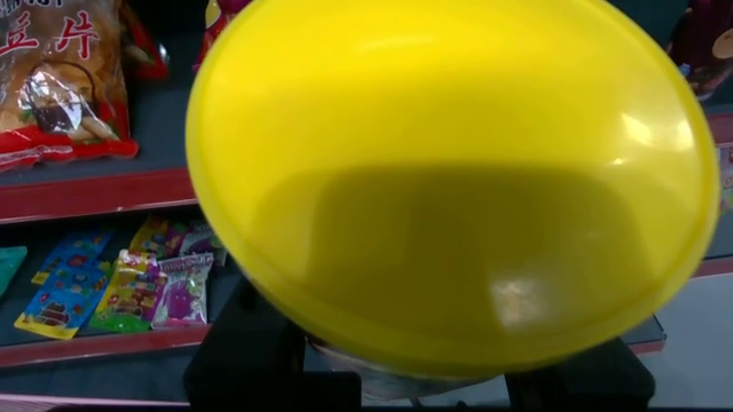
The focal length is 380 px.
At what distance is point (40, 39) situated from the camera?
374mm

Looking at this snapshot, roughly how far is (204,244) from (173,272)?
8.7 centimetres

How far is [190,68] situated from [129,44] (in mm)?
72

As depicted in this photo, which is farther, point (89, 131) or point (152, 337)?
point (152, 337)

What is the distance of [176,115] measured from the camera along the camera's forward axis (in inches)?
16.78

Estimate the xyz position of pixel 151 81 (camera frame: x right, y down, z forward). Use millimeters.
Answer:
(-279, -167, 480)

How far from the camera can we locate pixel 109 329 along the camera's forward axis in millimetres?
680

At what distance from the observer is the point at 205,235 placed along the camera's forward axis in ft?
2.643

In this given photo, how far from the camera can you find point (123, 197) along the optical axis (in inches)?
14.80

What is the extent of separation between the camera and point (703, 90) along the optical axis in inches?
16.23

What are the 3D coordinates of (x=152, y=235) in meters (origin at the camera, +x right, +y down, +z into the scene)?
(-0.461, 0.052, 0.798)

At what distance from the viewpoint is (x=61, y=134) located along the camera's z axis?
37.2cm

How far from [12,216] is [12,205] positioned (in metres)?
0.013

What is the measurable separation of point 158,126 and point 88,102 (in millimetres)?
65

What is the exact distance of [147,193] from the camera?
37.5 cm

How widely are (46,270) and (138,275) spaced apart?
0.644ft

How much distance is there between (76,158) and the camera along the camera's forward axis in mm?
380

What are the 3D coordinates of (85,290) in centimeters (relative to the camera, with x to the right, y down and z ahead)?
(-54.9, 15.4, 72.0)

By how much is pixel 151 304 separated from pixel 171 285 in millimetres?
48

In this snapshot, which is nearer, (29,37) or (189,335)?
(29,37)
